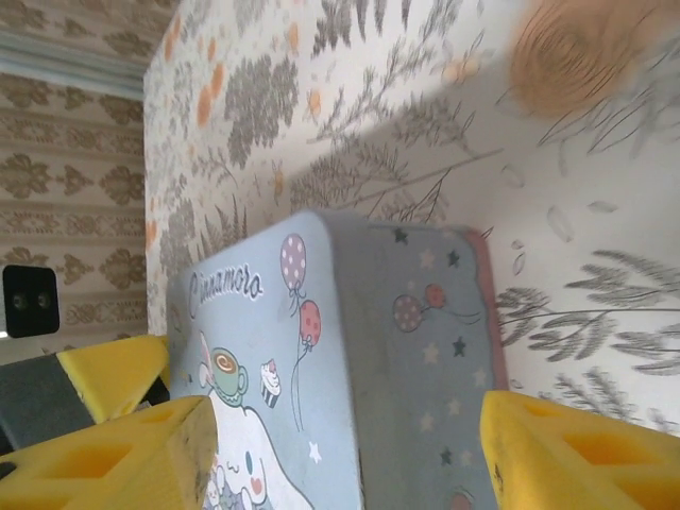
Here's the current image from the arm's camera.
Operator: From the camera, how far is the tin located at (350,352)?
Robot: 11 centimeters
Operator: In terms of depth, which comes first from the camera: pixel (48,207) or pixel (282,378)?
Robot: pixel (282,378)
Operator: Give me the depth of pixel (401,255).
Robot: 13 centimeters
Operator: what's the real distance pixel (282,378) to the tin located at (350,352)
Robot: 4 centimeters
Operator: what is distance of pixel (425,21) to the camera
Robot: 18 centimeters
